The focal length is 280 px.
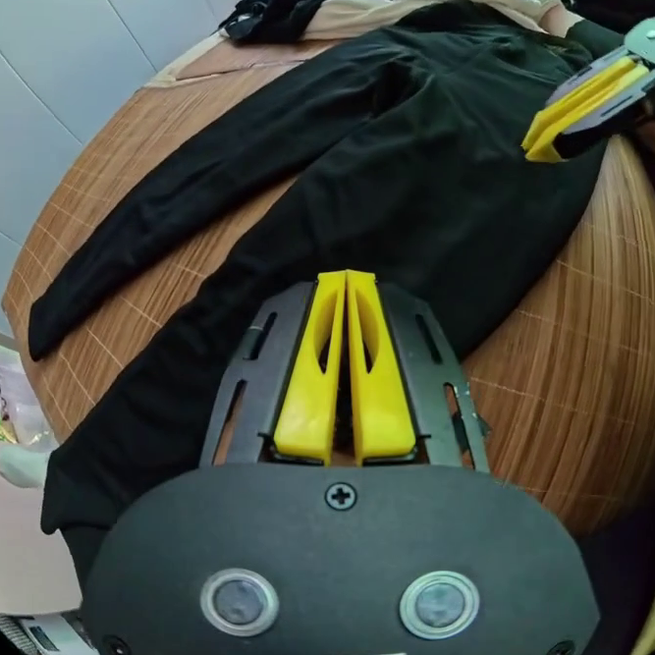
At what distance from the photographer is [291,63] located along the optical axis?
1.469 ft

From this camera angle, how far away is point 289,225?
28.9 centimetres

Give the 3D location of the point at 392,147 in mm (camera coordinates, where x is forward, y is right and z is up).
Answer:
(278, 76, 210)

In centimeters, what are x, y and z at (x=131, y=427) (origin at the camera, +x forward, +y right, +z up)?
(28.7, -23.8, -13.1)

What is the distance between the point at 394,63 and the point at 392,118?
0.12 meters

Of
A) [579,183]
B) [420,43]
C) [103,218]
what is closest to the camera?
[579,183]

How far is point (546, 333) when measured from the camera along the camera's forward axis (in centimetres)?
22.4

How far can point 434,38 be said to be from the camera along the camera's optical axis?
316 mm

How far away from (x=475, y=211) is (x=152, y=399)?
41.5 cm

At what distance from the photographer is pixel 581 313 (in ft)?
0.71

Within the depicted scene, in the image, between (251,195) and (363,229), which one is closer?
(363,229)

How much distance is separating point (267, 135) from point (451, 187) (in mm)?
274

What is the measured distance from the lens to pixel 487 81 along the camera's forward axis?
268 millimetres

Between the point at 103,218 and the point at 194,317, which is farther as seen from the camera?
the point at 103,218

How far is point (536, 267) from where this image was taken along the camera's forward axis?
0.753 ft

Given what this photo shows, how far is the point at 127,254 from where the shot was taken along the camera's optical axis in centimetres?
36.5

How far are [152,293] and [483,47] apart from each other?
698mm

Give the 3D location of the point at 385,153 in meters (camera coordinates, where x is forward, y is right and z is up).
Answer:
(0.279, 0.067, 0.201)

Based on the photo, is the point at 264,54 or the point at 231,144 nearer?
the point at 231,144

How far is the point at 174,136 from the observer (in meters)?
0.48

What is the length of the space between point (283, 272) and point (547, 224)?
0.29 metres

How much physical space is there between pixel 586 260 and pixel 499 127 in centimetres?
20.0

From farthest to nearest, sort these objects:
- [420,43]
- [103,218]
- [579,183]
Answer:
[103,218], [420,43], [579,183]
